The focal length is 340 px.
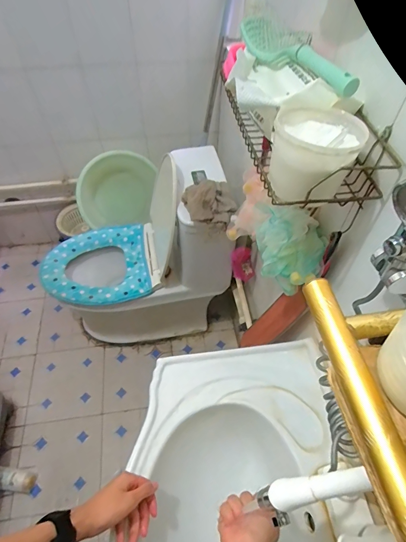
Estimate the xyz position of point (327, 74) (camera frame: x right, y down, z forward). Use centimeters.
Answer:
(16.7, -26.5, 45.3)

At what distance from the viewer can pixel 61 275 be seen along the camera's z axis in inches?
49.24

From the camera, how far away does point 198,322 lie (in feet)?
5.059

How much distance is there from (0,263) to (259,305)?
59.66 inches

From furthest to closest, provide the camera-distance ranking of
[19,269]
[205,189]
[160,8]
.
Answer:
1. [19,269]
2. [160,8]
3. [205,189]

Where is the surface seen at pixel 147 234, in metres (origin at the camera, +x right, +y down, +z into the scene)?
(-0.228, -0.152, 1.383)

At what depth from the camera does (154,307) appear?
1544 millimetres

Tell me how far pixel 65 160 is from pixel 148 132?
42.2 centimetres

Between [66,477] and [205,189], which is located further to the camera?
[66,477]

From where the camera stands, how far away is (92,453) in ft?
4.210

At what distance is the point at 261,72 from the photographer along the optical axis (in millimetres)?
534

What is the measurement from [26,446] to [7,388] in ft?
0.922

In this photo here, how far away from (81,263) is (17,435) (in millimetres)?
718

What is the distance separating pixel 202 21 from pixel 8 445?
5.943ft

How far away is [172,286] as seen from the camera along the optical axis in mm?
1253

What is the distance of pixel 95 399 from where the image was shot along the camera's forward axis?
1413 millimetres

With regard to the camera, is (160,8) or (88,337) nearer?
(160,8)

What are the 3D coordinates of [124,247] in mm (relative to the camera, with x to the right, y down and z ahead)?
(-322, -96, 1376)

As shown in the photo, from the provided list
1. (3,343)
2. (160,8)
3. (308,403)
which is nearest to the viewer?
(308,403)

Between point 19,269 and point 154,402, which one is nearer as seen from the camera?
point 154,402

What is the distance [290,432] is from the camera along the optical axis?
0.614m

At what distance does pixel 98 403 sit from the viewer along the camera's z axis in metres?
1.401

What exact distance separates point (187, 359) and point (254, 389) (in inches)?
5.65
